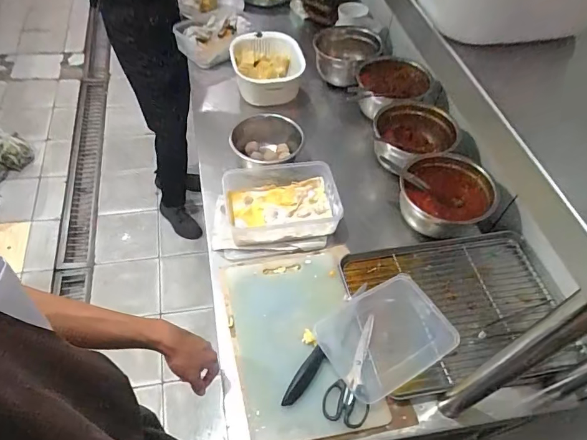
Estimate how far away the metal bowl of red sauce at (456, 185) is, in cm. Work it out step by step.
Edges: (399, 198), (498, 198)
True size parallel to the image plane ≈ 21.1 cm
Size in pixels = 498 - 399 = 99 px
Focal length ≈ 400 px
Distance = focal length * true size / size in pixels = 400 * 21.1 / 99 = 85.3 cm
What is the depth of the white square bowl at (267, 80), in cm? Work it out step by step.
Edges: (231, 64), (306, 64)
True size parallel to the image plane ≈ 21.2 cm
Size in pixels = 306 - 231 = 75 px
Distance = focal length * true size / size in pixels = 400 * 21.2 / 75 = 113.1 cm
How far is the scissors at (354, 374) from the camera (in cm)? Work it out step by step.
Edges: (369, 315), (364, 423)
True size parallel to the image plane ≈ 18.6 cm
Size in pixels = sqrt((369 - 364)^2 + (423 - 315)^2) = 108 px
Distance = focal length * true size / size in pixels = 400 * 18.6 / 108 = 68.9 cm
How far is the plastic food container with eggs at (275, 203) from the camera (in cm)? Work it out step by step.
Edges: (225, 211), (341, 199)
True size parallel to the image plane ≈ 25.3 cm
Size in pixels = sqrt((341 - 225)^2 + (211 - 199)^2) = 117 px
Distance = focal length * true size / size in pixels = 400 * 25.3 / 117 = 86.5 cm
